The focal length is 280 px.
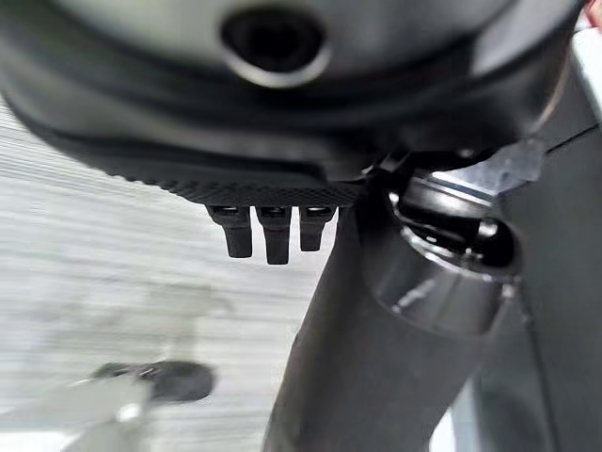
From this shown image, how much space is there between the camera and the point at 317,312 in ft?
0.339

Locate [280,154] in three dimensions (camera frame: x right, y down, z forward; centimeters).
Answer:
(-0.8, -1.9, 6.6)

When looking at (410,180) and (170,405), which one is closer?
(410,180)

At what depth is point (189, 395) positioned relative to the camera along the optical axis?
1.728 ft

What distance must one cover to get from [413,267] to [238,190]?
56mm

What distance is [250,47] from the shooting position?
5.0cm

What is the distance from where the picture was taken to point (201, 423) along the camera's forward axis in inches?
20.89

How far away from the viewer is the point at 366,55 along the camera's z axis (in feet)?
0.164

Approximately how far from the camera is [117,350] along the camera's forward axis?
1.642ft

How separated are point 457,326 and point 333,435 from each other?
59mm

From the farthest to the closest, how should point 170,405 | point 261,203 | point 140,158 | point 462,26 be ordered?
point 170,405 > point 261,203 > point 140,158 > point 462,26

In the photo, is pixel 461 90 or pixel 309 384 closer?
pixel 461 90

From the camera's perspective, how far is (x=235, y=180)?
0.076m

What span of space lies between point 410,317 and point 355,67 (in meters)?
0.061

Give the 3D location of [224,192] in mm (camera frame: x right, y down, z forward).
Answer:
(-28, -14, 89)

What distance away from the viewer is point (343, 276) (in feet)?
0.298

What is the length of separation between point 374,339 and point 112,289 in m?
0.581

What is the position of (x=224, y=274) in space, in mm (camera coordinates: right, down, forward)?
(-184, 75, 581)

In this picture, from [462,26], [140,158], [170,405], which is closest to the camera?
[462,26]

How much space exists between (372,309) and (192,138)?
0.209ft

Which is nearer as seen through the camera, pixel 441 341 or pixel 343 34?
pixel 343 34

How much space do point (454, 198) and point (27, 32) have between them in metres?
0.091

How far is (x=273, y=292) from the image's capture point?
60.5cm
